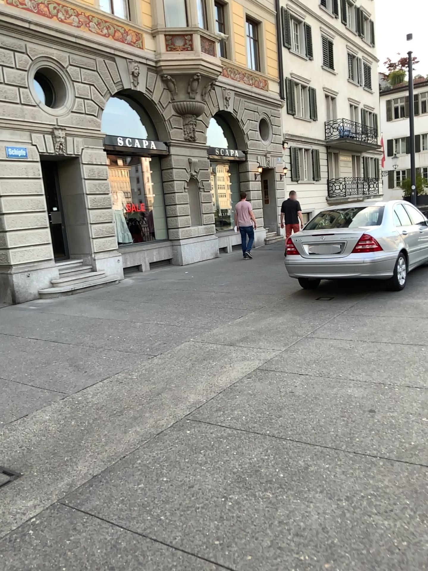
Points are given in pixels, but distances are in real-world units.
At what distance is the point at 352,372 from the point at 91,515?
8.05ft

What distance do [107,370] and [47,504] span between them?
213cm

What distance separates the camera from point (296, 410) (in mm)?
3418

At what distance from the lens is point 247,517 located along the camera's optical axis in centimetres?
227

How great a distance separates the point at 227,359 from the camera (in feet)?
15.5

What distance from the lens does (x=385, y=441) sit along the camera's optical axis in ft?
9.35

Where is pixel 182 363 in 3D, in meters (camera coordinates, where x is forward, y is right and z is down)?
(4.72, -0.32, 0.79)

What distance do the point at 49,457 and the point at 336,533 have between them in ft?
6.28

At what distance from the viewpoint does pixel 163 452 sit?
9.83ft

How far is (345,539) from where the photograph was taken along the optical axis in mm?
2055

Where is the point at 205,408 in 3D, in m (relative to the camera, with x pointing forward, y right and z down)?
(3.63, -0.07, 0.95)

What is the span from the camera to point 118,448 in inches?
123

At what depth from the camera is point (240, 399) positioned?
3727 mm

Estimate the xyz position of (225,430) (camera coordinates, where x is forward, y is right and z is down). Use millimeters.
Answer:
(3217, 70, 995)

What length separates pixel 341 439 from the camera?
2932mm

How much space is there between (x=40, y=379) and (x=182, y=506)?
2.60 metres
